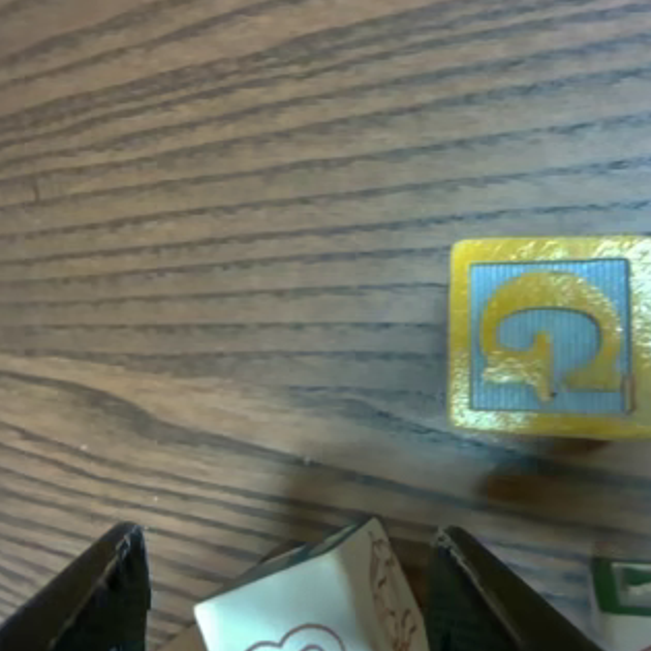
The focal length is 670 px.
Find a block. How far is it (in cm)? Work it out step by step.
Pixel: (559, 352)
Edge pixels: (555, 238), (555, 435)
Apparent size = 435 - 238 = 197 px
Physical size ≈ 2.9 cm
Distance from the camera = focal length * physical size / apparent size = 670 * 2.9 / 197 = 9.9 cm
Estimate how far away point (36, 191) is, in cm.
17.5
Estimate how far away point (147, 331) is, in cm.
15.9
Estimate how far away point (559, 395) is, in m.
0.097
